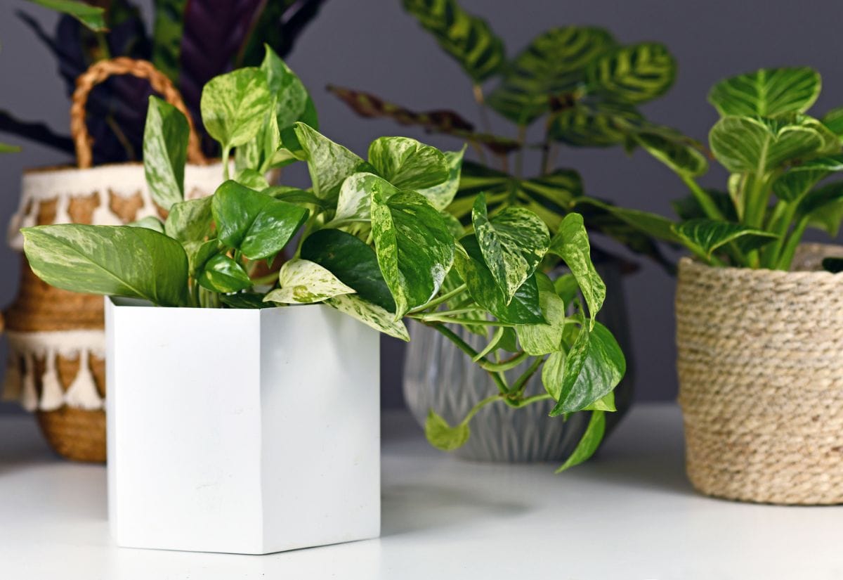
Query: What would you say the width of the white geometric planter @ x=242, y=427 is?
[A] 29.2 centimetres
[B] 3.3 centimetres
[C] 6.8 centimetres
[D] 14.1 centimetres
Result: [D]
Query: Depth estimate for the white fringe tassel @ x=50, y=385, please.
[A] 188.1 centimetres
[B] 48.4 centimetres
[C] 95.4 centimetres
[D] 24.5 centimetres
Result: [C]
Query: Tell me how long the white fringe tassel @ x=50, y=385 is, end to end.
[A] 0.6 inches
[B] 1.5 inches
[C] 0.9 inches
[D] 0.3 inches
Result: [B]
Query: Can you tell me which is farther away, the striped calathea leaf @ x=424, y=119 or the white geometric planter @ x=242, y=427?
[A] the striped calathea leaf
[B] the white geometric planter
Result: [A]
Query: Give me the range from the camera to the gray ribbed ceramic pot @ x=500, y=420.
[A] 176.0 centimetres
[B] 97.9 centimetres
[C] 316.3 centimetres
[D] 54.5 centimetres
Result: [B]
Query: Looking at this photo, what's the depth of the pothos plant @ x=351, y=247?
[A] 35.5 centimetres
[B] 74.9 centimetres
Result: [B]
